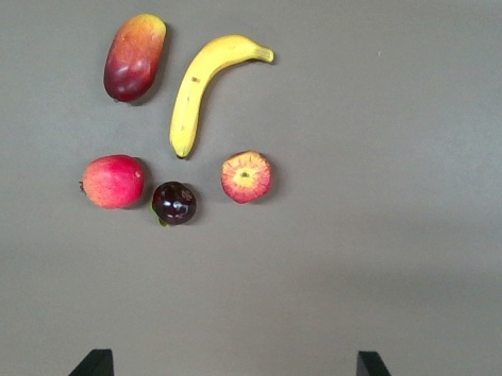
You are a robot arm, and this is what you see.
Poking the apple so it drifts toward the pinkish-red round fruit seen at 114,180: right or left side, as the camera sees it?
Answer: right
If the image were mirrored left to right before planning, on which side, left or right, would the pinkish-red round fruit seen at 114,180 appear?
Answer: right
